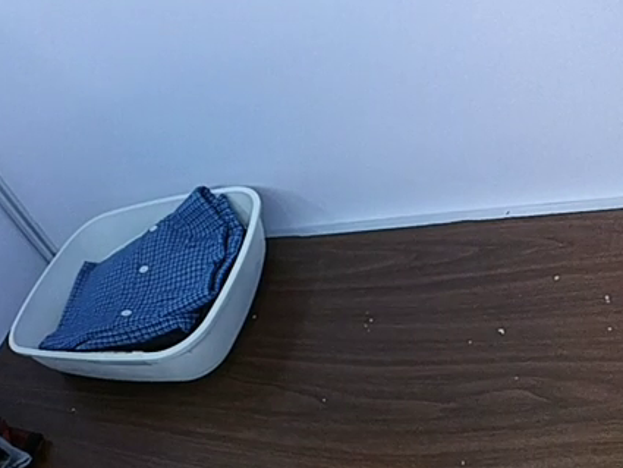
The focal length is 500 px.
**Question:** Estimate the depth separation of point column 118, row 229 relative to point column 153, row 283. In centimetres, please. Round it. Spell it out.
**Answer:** thirteen centimetres

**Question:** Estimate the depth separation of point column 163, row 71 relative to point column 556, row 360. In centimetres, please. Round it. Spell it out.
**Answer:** seventeen centimetres

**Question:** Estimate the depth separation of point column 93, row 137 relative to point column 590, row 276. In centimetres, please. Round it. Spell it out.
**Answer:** twenty-three centimetres

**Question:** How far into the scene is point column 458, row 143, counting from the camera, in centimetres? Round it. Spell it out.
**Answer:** fifty-four centimetres

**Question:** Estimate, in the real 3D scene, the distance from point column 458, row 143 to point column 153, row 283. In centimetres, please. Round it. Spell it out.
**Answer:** forty-one centimetres

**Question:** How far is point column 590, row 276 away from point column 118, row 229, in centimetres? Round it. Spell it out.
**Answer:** sixty-five centimetres

